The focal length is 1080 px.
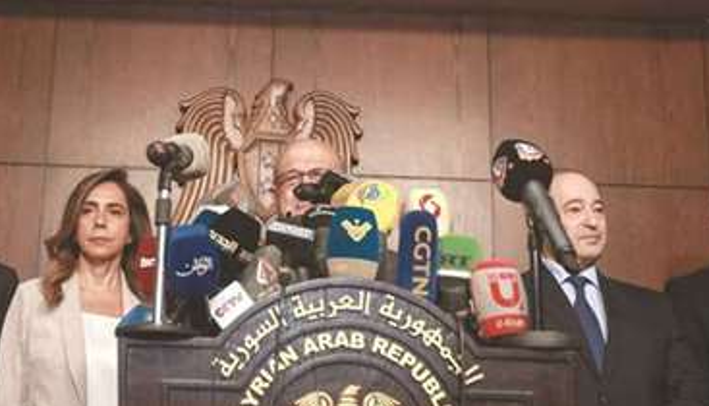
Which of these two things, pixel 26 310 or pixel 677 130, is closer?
pixel 26 310

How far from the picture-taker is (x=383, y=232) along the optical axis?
7.04 feet

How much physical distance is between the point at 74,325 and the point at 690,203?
8.69ft

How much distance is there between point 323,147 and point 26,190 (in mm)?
1681

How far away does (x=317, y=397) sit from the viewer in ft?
5.99

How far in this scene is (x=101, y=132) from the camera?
13.9 feet

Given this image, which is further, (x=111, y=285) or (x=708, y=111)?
(x=708, y=111)

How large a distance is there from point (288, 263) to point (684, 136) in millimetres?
2786

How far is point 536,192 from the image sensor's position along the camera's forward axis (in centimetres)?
209

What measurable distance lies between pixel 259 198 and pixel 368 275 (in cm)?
234

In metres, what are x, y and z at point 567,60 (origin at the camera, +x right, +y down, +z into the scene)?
(0.87, -0.58, 4.50)

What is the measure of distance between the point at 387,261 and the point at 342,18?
2248mm

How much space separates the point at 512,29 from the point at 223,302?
2.88 meters

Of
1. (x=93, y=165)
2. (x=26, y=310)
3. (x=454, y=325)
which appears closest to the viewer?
(x=454, y=325)

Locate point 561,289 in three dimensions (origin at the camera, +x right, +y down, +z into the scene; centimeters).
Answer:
(57, 24, 302)

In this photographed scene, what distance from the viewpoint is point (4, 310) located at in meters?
2.98

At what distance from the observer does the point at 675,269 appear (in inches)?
172

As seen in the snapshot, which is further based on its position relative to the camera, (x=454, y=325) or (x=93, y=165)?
(x=93, y=165)

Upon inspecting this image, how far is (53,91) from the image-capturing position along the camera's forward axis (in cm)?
427

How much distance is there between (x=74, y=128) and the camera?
4.24m

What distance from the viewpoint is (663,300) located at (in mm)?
3135

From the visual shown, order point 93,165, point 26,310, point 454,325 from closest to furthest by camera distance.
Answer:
point 454,325
point 26,310
point 93,165

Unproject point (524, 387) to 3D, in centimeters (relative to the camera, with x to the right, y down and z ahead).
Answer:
(29, 32, 190)
